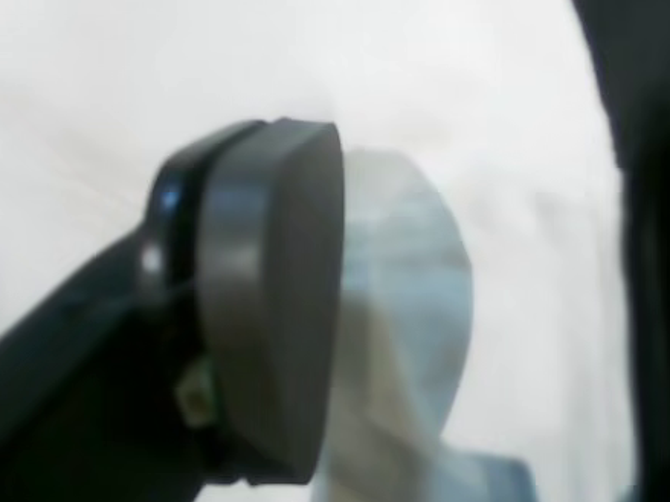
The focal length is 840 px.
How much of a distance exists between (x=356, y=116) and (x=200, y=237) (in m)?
0.05

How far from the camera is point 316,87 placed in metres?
0.14

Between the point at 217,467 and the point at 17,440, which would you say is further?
the point at 217,467

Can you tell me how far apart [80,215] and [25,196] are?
12 mm

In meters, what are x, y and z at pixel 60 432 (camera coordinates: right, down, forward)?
(-0.021, 0.015, 0.072)

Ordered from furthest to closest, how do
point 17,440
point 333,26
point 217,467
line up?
point 333,26 > point 217,467 > point 17,440

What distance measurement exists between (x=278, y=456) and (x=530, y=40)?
2.76 inches

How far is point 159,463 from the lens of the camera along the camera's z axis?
8.7 cm

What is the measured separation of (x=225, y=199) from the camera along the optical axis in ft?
0.28

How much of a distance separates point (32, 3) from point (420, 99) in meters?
0.08

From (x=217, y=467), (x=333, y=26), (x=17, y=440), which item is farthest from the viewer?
(x=333, y=26)

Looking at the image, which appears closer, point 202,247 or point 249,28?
point 202,247

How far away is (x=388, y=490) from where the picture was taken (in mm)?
126

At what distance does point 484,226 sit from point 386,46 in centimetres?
3.5

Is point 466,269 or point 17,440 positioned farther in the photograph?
point 466,269

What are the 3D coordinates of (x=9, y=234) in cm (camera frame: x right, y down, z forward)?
(-5.6, -0.3, 16.1)

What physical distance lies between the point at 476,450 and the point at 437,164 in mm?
42

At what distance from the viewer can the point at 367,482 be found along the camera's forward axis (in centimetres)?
12.8

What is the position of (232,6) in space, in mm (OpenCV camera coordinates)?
(-16, -41, 146)

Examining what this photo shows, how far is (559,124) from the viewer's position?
11.7 centimetres

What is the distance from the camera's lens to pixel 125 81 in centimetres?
15.0

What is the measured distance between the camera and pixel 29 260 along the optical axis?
0.16 meters

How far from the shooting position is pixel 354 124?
5.15 inches
